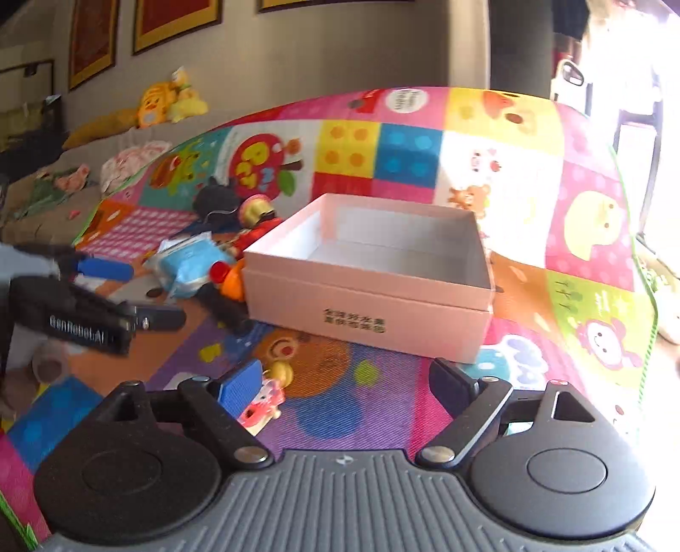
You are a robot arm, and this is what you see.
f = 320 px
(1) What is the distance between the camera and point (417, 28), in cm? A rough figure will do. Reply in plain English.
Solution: Seen from the camera, point (417, 28) lies at a depth of 93cm.
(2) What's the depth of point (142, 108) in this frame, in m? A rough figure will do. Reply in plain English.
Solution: Relative to the camera, point (142, 108) sits at a depth of 1.24m.
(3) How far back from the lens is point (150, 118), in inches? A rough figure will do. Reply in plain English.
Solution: In this image, the depth of point (150, 118) is roughly 49in.
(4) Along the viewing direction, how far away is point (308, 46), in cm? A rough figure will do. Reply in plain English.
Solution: The range from the camera to point (308, 46) is 107cm.
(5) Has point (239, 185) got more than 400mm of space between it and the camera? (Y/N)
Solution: Y
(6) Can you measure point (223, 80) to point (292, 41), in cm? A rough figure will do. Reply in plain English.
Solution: The real-world distance between point (223, 80) and point (292, 41) is approximately 39cm.
